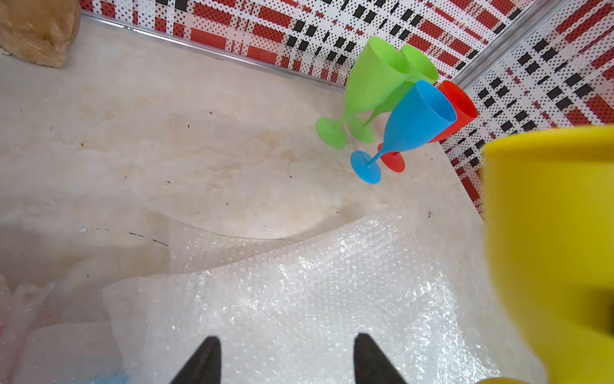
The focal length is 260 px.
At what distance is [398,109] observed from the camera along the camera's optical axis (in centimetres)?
44.4

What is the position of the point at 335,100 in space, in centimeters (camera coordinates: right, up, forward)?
(6.1, 19.5, 61.2)

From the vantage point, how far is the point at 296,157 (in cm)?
45.5

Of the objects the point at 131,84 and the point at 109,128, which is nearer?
the point at 109,128

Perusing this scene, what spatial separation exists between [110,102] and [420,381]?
0.530m

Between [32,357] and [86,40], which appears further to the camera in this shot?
[86,40]

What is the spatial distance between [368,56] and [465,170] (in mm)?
545

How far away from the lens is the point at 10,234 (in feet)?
0.701

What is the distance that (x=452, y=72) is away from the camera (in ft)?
2.565

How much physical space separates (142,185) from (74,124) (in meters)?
0.105

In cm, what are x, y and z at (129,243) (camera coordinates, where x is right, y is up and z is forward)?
(-19.0, -5.1, 26.0)

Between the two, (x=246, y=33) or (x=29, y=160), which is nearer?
(x=29, y=160)

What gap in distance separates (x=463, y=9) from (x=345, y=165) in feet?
1.450

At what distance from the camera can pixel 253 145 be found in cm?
41.9

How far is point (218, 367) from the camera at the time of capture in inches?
3.43

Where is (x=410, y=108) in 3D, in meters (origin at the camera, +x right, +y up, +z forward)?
(0.157, 0.120, 0.421)

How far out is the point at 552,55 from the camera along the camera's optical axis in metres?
0.647

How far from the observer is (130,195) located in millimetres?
284

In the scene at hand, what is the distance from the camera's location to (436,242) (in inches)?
21.09

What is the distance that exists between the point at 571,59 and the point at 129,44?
0.877m

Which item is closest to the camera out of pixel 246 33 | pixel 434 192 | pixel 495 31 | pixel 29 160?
pixel 29 160

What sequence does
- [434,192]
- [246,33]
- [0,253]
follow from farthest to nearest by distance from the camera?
[434,192] → [246,33] → [0,253]

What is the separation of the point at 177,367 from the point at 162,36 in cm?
48.8
